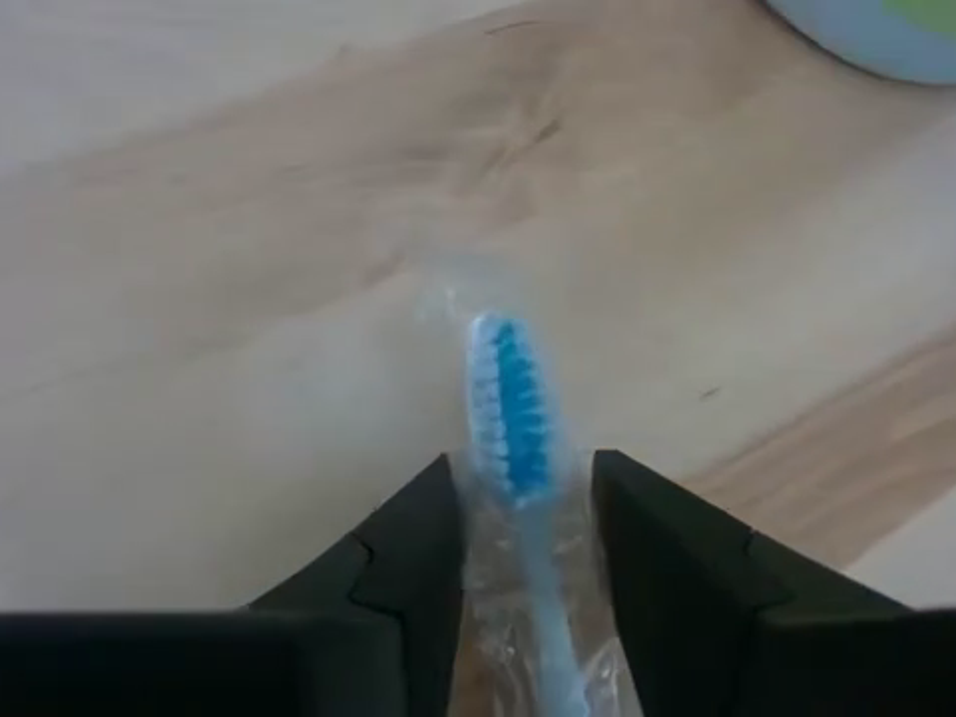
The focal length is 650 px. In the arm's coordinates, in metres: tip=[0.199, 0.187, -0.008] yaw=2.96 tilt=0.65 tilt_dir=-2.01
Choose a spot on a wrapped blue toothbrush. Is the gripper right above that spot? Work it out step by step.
Wrapped blue toothbrush: pixel (512, 407)
Spot straight below the gripper: (535, 476)
Error right in the image ≈ -0.005 m
Error up in the image ≈ 0.010 m
Image right, in the arm's axes = (cos(yaw), sin(yaw)) = (cos(2.96), sin(2.96)) = (-0.984, 0.181)
Image up, in the arm's axes = (-sin(yaw), cos(yaw)) = (-0.181, -0.984)
Move = error right × image right + error up × image up = -0.005 × (-0.984, 0.181) + 0.010 × (-0.181, -0.984) = (0.003, -0.011) m
Goal = tip + move = (0.199, 0.187) + (0.003, -0.011) = (0.202, 0.176) m
Length of the move = √(0.003² + (-0.011)²) = 0.011 m
Lined up (within 0.02 m)? 0.011 < 0.02, so yes
